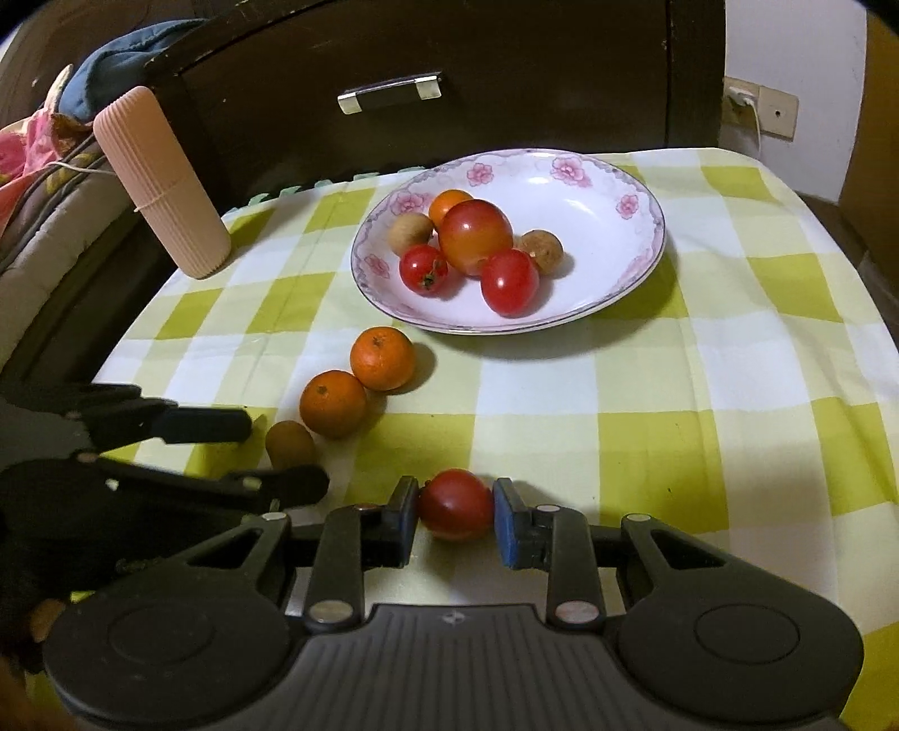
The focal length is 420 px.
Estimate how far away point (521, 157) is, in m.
0.270
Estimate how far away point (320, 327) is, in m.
0.254
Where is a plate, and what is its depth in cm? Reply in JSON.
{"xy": [607, 221], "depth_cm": 23.7}
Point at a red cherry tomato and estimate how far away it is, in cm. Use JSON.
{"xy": [510, 278], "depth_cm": 20.0}
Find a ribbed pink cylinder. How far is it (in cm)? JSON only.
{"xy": [141, 148], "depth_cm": 21.3}
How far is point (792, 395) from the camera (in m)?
0.155
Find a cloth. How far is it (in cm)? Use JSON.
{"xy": [729, 402], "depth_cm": 16.7}
